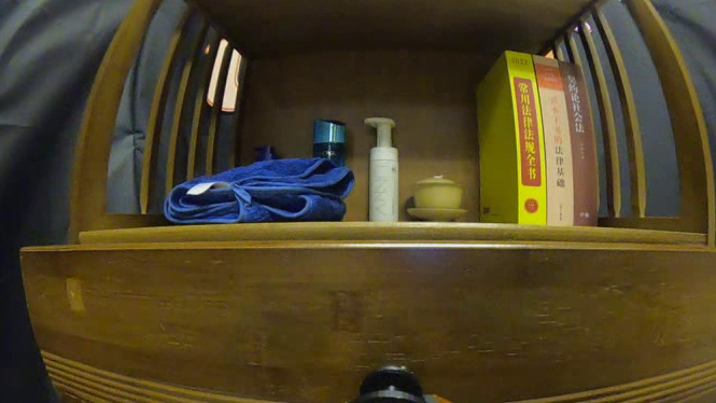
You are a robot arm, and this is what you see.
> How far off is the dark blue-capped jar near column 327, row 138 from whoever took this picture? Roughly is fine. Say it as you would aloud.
fifty-nine centimetres
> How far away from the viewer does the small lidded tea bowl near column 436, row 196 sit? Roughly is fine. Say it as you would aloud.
fifty-two centimetres
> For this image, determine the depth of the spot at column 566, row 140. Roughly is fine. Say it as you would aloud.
forty-one centimetres
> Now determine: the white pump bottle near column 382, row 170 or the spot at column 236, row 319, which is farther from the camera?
the white pump bottle near column 382, row 170
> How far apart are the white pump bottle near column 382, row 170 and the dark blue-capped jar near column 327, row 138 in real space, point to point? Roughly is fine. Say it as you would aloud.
eleven centimetres
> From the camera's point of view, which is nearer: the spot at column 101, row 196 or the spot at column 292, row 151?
the spot at column 101, row 196
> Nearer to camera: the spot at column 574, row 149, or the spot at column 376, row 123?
the spot at column 574, row 149
